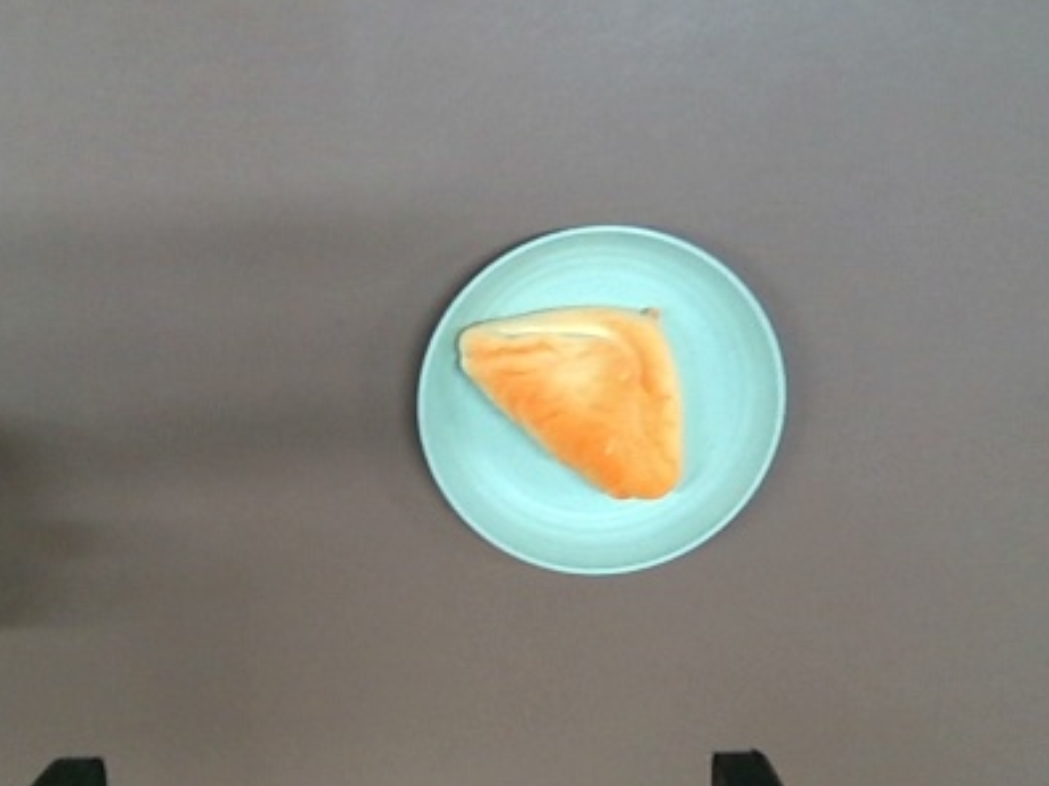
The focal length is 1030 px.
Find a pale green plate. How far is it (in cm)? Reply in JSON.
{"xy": [511, 492], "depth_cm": 58.4}
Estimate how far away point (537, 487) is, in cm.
58.4
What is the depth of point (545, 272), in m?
0.552
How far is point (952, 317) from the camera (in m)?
0.568
